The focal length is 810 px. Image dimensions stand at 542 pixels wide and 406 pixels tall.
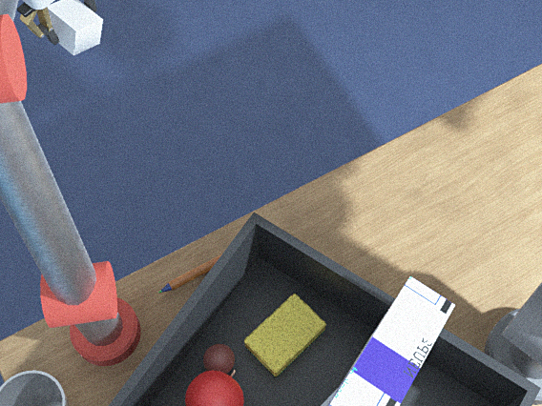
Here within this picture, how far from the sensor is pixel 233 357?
1027mm

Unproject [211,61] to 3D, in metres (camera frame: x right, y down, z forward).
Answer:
(-0.172, -0.411, 2.340)

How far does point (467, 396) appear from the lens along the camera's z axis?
102.8 cm

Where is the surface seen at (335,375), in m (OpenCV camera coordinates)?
(0.083, 0.224, 1.042)

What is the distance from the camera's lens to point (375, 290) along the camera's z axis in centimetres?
96.7

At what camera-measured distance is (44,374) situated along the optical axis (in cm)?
94.8

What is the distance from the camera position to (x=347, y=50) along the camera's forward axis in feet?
7.713

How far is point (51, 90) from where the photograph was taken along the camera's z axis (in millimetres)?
2304

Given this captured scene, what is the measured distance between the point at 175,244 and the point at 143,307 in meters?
1.016

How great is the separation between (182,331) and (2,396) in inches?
8.56

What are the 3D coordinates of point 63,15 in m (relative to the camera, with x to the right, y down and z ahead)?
(-0.283, -0.256, 1.109)

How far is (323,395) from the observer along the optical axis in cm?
103.2

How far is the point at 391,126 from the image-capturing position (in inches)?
88.26

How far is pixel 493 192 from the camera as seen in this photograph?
115.3cm

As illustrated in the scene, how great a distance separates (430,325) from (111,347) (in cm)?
40.9
